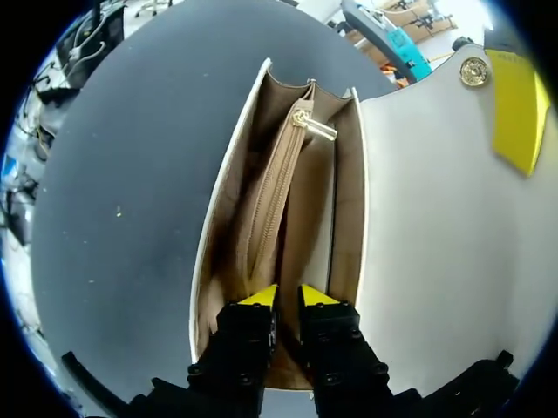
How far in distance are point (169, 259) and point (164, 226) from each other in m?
0.032

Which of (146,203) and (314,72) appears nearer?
(146,203)

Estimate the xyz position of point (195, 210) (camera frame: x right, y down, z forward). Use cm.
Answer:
(-9.0, -0.6, 16.4)

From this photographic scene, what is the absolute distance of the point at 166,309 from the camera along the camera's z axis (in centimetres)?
13.9

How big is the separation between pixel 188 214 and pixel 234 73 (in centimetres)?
19.3

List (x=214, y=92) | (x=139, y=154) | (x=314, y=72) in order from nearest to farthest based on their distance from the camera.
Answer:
1. (x=139, y=154)
2. (x=214, y=92)
3. (x=314, y=72)

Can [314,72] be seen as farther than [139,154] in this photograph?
Yes

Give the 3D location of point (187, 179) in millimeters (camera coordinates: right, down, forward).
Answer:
(-99, -36, 160)

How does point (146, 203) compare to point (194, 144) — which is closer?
point (146, 203)

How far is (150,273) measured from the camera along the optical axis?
13.5cm

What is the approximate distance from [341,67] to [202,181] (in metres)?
0.391

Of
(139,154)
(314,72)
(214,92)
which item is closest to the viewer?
(139,154)

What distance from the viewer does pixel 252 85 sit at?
7.81 inches

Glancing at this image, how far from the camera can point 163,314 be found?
13.6cm

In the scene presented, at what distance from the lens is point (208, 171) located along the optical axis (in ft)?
0.562

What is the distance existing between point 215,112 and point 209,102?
18 mm

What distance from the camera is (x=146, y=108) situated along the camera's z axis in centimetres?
13.3

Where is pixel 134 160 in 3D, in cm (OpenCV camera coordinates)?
(-15.4, -5.6, 13.0)

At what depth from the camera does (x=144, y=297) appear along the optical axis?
12.8cm

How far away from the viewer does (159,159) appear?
145 millimetres

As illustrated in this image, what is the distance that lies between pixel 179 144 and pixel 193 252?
0.365 feet

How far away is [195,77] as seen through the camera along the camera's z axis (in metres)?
0.160

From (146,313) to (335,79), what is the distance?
468 millimetres
